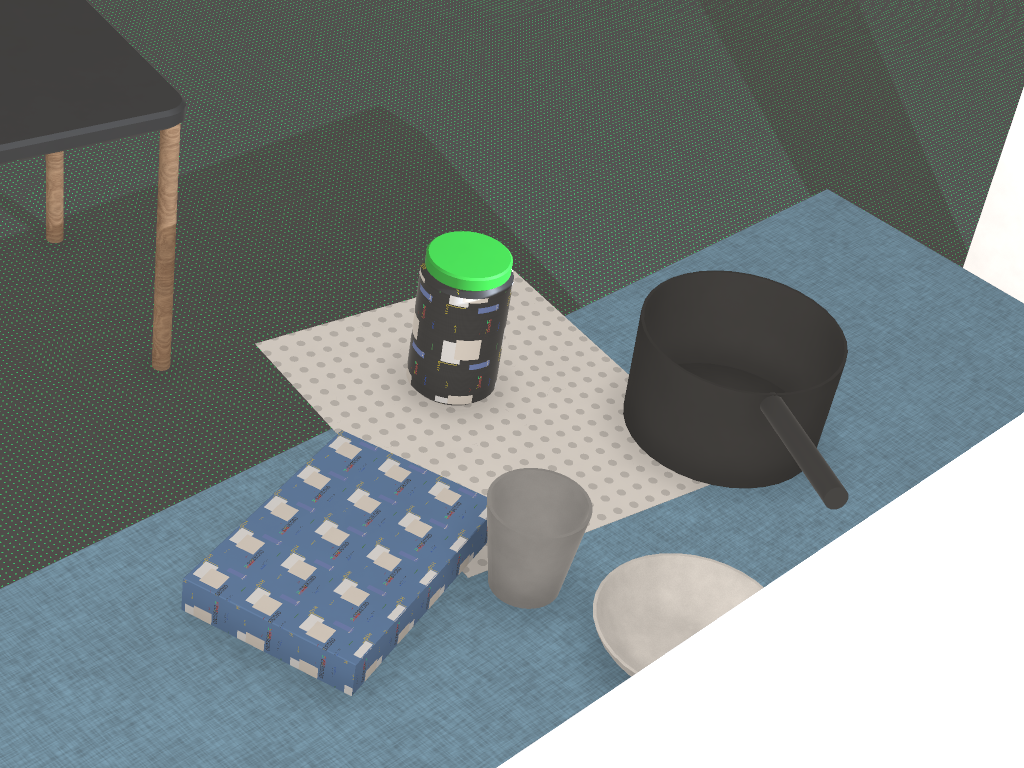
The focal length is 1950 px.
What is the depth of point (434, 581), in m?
1.645
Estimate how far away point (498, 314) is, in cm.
183.5
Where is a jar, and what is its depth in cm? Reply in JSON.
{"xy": [460, 318], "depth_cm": 182.0}
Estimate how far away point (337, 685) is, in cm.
157.1
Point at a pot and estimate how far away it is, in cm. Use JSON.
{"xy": [739, 354], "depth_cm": 198.7}
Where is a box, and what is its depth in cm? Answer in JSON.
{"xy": [340, 561], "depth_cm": 164.0}
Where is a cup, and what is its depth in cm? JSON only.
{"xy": [539, 512], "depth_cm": 170.1}
